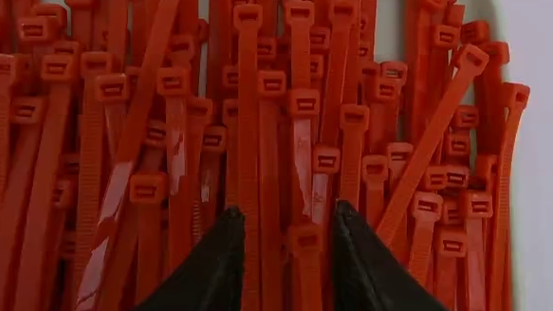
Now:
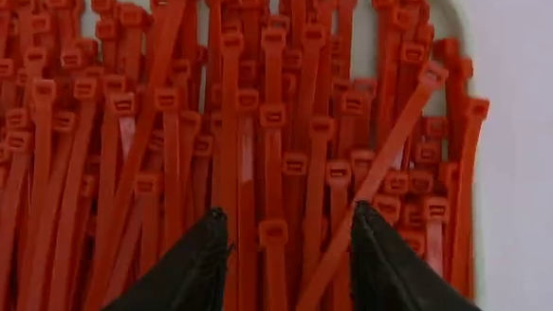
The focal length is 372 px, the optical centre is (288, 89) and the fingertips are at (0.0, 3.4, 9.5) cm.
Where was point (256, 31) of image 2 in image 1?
[272, 5]
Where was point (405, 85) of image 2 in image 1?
[436, 71]
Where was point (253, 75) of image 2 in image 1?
[274, 55]
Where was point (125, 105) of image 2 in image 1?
[115, 90]
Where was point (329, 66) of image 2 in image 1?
[358, 48]
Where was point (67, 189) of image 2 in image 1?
[34, 198]
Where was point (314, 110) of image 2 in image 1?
[344, 97]
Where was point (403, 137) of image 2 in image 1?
[443, 127]
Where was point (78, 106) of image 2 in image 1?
[44, 91]
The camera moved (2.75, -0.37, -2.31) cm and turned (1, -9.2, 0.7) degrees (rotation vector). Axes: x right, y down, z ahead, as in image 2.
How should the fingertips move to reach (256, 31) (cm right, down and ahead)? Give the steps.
Same point in image 1: (272, 5)
Lens distortion: small
Corrected for the turn = (272, 5) rotated by (-1, 9.2, -0.7) degrees = (331, 11)
Shift in x = 331 − 256 = 75 px
Pixels from centre = 331 − 288 = 43 px
Depth = (focal length × move right − pixels from centre × move ahead) ÷ shift = (372 × 2.75 − 43 × (-2.31)) ÷ 75 = (1023 − (-99.33)) ÷ 75 = 1122.33 ÷ 75 = 15.0 cm
Right of the camera = (x − centre x) × depth ÷ focal length = (256 − 288) × 15.0 ÷ 372 = -1.3 cm
Down from the camera = (y − centre y) × depth ÷ focal length = (31 − 89) × 15.0 ÷ 372 = -2.3 cm
Offset = (right, down, depth) − fingertips = (-1.3, -2.3, 15.0) − (0.0, 3.4, 9.5) = (-1.3, -5.7, 5.5) cm
Is that point where the fingertips would close? no
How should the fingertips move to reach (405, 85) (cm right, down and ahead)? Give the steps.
Same point in image 1: (436, 71)
Lens distortion: small
Corrected for the turn = (436, 71) rotated by (-1, 9.2, -0.7) degrees = (510, 74)
Shift in x = 510 − 405 = 105 px
Pixels from centre = 510 − 288 = 222 px
Depth = (focal length × move right − pixels from centre × move ahead) ÷ shift = (372 × 2.75 − 222 × (-2.31)) ÷ 105 = (1023 − (-512.82)) ÷ 105 = 1535.82 ÷ 105 = 14.6 cm
Right of the camera = (x − centre x) × depth ÷ focal length = (405 − 288) × 14.6 ÷ 372 = 4.6 cm
Down from the camera = (y − centre y) × depth ÷ focal length = (85 − 89) × 14.6 ÷ 372 = -0.2 cm
Offset = (right, down, depth) − fingertips = (4.6, -0.2, 14.6) − (0.0, 3.4, 9.5) = (4.6, -3.6, 5.1) cm
Is that point where the fingertips would close? no
